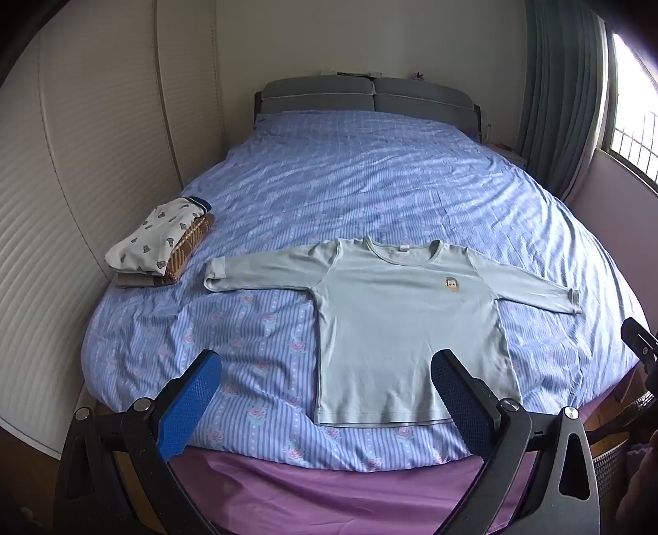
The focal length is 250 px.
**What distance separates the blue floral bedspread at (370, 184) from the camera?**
28.5 inches.

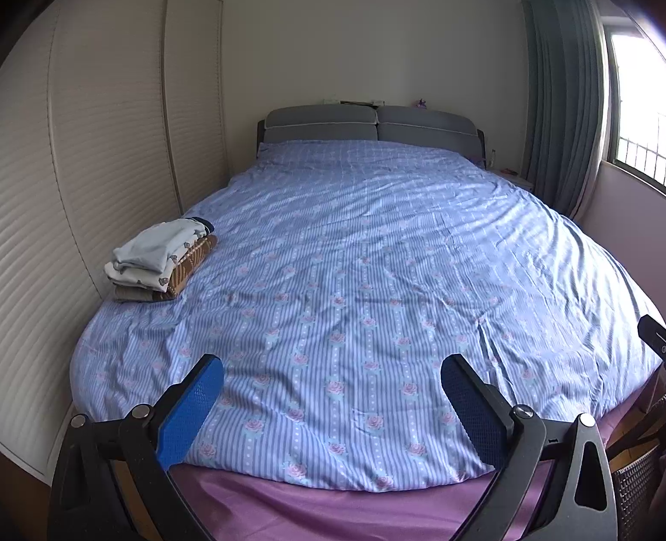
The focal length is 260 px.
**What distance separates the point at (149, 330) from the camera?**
15.6 inches.

